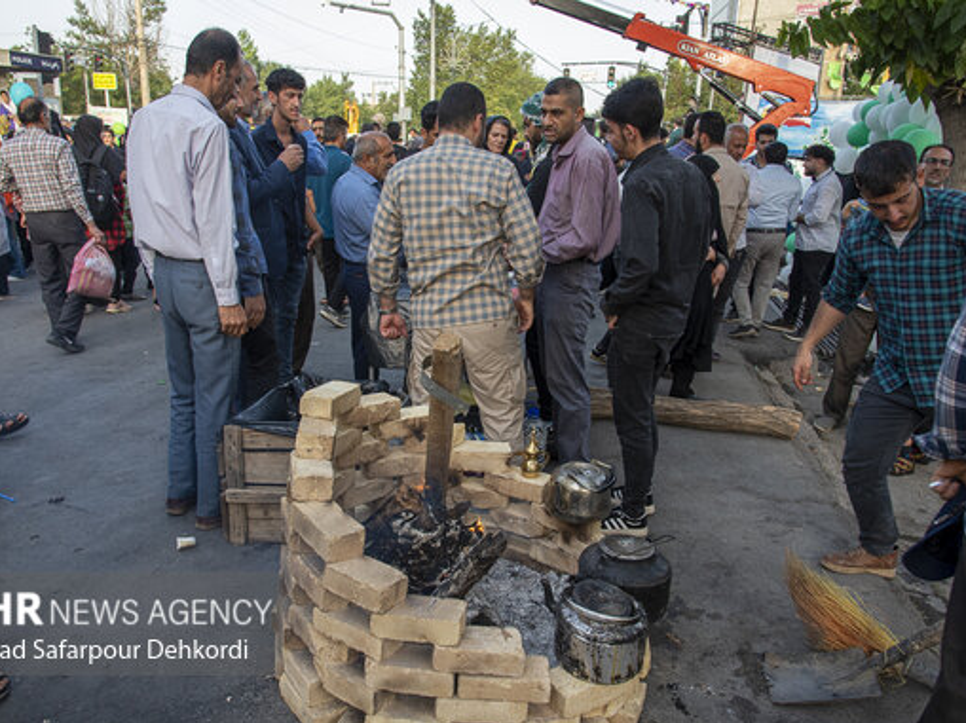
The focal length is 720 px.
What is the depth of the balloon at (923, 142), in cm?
680.7
